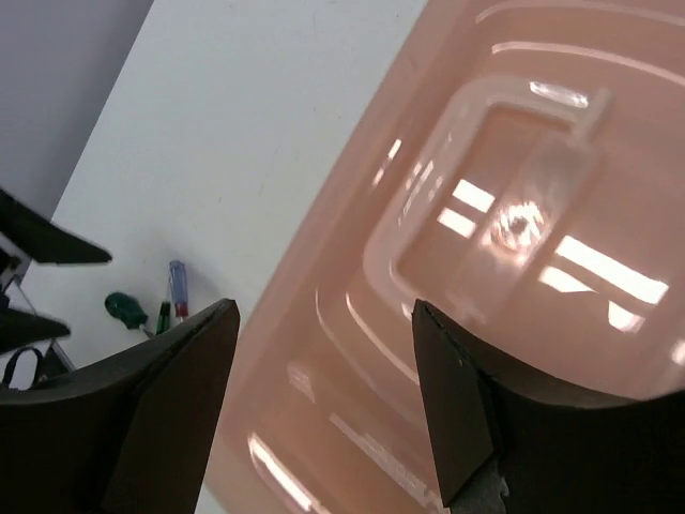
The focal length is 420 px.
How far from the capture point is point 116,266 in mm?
614

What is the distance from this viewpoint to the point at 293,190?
0.480 m

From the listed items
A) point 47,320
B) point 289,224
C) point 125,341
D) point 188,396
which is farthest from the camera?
point 125,341

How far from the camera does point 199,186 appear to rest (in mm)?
552

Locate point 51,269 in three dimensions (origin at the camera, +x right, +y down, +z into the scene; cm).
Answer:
(-48.5, 1.0, 69.1)

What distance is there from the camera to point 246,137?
522 millimetres

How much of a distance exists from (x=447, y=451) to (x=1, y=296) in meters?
0.382

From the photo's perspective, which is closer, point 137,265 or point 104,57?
point 137,265

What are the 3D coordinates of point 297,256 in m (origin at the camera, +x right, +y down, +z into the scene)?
(-0.051, -0.008, 0.465)

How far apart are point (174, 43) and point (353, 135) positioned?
358 millimetres

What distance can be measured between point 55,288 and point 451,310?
0.689m

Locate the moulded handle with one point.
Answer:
(557, 150)

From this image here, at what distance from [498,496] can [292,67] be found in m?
0.515

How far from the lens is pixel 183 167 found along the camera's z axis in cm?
57.0

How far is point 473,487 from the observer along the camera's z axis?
8.5 centimetres

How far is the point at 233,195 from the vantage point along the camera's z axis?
522 millimetres

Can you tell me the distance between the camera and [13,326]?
28.3cm

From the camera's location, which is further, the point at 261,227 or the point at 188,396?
the point at 261,227
